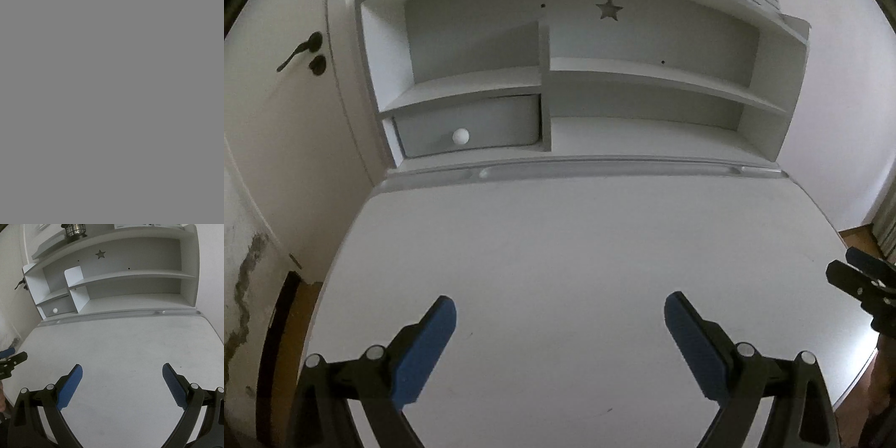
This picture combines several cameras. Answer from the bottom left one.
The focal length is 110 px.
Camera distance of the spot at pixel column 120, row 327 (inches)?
12.1in

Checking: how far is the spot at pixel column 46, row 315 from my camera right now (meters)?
0.518m

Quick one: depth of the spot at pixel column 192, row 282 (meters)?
0.279m

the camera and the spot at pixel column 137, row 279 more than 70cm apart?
no

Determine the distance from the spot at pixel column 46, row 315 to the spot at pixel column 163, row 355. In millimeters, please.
602mm

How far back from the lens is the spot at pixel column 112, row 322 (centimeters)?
33.9cm

